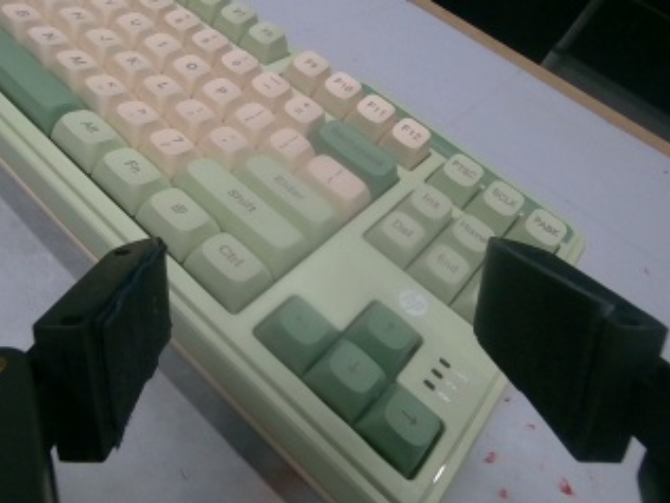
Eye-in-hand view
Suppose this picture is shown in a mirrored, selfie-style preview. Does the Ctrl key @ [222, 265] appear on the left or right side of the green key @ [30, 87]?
left
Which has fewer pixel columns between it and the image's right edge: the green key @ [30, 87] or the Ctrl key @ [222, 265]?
the Ctrl key
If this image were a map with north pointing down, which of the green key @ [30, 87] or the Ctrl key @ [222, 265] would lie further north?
the Ctrl key
